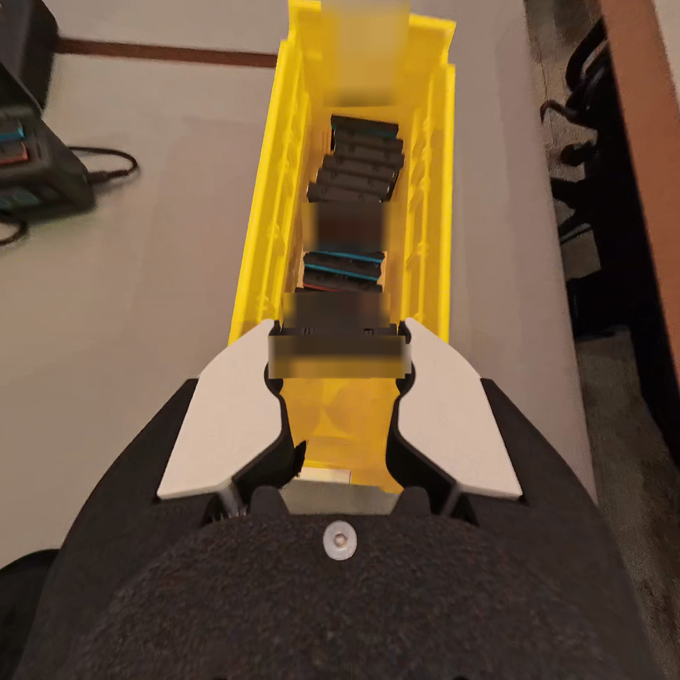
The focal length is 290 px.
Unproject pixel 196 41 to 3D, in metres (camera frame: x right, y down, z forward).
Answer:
(-0.146, -0.304, 0.290)

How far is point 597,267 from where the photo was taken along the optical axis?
1019mm

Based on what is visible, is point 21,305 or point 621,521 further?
point 621,521

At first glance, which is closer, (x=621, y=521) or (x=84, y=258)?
(x=84, y=258)

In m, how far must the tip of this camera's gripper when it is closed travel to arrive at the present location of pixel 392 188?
0.17

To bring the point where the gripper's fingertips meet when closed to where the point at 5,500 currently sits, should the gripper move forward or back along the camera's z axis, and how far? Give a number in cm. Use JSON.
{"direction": "forward", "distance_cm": 6.3}

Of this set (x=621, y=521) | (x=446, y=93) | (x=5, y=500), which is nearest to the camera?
(x=446, y=93)

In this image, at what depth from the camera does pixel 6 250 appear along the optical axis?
9.44 inches

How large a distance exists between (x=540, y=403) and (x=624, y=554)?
3.575ft

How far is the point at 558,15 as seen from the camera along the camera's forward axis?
1.23 m

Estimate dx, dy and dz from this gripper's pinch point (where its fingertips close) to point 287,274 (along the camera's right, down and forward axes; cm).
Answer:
(-3.7, -3.7, 5.3)

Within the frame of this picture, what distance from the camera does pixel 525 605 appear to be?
0.04m

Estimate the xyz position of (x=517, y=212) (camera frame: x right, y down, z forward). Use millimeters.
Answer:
(173, -124, 277)

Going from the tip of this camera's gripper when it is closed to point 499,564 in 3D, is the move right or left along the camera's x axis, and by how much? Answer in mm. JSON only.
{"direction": "right", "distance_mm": 26}

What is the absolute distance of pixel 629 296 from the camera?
242 mm

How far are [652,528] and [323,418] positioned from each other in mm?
1279

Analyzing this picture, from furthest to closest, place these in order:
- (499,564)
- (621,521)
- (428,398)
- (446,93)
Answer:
(621,521)
(446,93)
(428,398)
(499,564)

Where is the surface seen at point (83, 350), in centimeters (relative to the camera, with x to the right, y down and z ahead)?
(-20.6, 0.8, 22.9)

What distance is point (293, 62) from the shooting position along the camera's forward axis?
18.2 centimetres

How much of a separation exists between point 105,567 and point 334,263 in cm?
18.4

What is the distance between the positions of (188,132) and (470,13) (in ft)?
1.11

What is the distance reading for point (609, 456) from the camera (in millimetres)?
904

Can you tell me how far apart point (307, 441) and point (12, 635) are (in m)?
0.21

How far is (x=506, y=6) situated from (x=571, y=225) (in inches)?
29.10

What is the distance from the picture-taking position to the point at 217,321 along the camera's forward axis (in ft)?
0.79

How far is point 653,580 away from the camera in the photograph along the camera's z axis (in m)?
0.85

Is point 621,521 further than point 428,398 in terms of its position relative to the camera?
Yes
